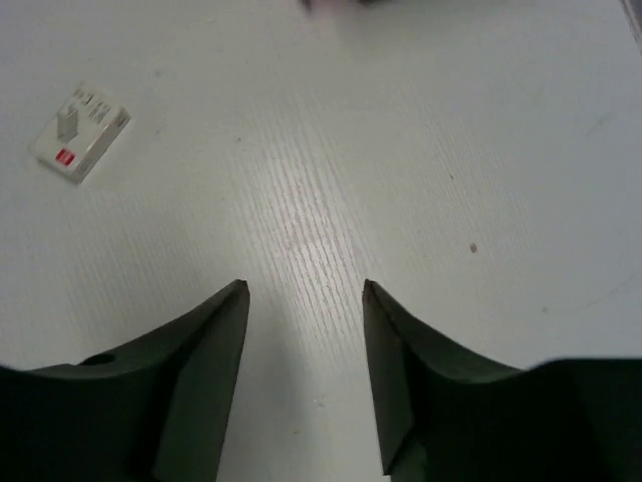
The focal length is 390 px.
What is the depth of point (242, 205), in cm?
26.7
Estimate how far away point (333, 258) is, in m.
0.273
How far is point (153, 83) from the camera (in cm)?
26.6
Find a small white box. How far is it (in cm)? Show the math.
Pixel: (78, 135)
Opposite edges: (52, 168), (109, 95)
Size in pixels = sqrt((109 - 52)^2 + (168 - 95)^2) = 93 px
Real size: about 5.7 cm
Distance = focal length * real size / size in pixels = 390 * 5.7 / 93 = 23.9 cm
